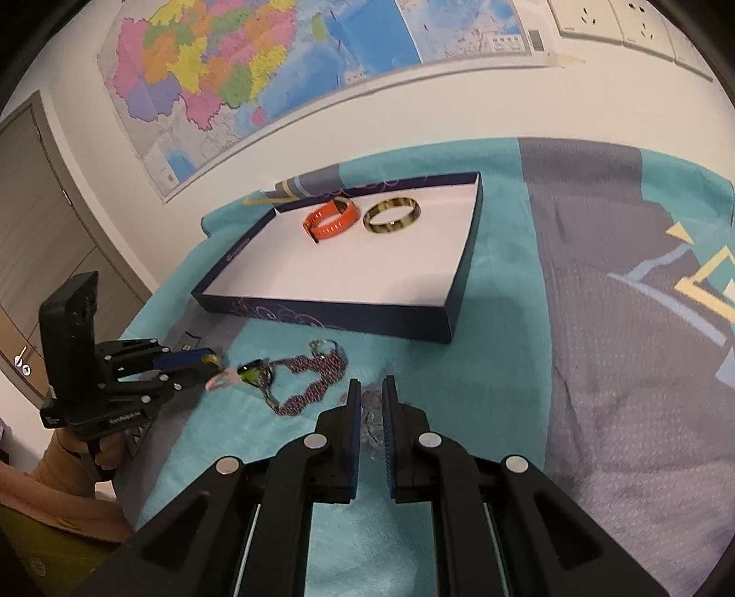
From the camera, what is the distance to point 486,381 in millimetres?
138

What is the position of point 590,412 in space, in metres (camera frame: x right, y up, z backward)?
(0.108, -0.046, -0.100)

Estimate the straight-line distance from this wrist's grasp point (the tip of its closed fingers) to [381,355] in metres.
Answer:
0.049

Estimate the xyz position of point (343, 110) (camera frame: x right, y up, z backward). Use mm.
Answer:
(-36, 292, -317)

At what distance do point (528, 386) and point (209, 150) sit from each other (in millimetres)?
646

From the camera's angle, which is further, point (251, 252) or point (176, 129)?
point (176, 129)

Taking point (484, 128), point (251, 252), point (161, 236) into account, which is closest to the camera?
point (484, 128)

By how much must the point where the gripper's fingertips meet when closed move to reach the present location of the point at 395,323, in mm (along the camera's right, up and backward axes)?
(15, 33, -38)

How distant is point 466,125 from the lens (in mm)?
276

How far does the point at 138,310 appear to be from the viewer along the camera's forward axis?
1135mm

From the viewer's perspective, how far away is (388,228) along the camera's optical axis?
0.870 feet

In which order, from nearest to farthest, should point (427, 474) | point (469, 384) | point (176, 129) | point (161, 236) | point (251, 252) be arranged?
1. point (427, 474)
2. point (469, 384)
3. point (251, 252)
4. point (176, 129)
5. point (161, 236)

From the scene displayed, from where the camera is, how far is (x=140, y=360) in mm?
189

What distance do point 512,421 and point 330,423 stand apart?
0.088m

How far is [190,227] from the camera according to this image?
0.679 metres

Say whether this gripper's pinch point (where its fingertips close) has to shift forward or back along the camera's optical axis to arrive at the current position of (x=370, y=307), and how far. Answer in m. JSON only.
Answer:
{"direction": "forward", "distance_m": 0.035}

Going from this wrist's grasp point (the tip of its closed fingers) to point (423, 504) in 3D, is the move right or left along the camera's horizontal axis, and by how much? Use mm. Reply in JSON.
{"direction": "right", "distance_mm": 24}

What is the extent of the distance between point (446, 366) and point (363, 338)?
0.062 metres

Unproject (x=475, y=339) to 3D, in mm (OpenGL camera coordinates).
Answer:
(63, -13, -158)

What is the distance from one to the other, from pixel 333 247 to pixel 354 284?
74mm

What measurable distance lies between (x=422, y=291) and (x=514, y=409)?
0.107 metres

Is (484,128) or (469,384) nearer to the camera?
(469,384)

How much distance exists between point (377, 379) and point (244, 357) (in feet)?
0.418

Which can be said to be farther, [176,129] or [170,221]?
[170,221]

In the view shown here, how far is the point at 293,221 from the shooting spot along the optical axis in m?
0.383

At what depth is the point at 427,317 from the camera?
15.1 centimetres

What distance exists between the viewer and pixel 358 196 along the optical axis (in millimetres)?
321
